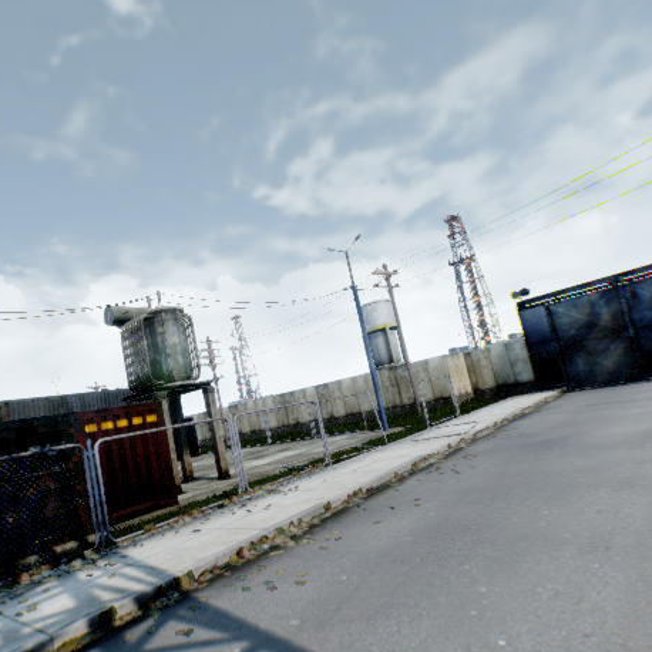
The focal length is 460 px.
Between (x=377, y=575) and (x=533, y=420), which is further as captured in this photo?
(x=533, y=420)

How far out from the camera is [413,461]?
12502 millimetres

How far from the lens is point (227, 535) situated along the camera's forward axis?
7.84 m

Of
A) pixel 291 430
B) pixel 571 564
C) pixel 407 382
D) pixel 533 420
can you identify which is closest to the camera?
pixel 571 564

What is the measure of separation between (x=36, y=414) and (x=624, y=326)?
119ft

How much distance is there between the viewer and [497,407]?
24821mm

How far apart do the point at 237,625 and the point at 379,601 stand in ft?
5.18

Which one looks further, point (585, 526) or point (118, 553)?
point (118, 553)

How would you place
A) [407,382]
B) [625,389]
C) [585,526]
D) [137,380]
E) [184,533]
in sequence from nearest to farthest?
[585,526] < [184,533] < [137,380] < [625,389] < [407,382]

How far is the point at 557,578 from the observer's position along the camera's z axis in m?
4.72

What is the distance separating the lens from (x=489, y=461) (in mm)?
11506

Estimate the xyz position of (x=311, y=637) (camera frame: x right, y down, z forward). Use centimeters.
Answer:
(-16, 305, 423)

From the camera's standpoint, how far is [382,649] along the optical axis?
151 inches

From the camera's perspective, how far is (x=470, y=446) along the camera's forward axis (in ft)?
47.9

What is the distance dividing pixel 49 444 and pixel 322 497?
21.5ft

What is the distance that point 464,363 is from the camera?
34.1 m

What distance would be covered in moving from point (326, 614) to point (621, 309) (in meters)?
30.3

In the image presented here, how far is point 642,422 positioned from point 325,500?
949cm

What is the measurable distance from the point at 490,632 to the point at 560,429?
1229cm

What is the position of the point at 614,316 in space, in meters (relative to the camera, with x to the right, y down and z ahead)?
(16.95, -0.30, 29.42)

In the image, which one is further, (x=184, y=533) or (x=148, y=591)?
(x=184, y=533)

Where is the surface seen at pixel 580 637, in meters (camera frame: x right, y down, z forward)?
(1.98, 2.48, 3.66)

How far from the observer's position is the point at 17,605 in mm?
5870
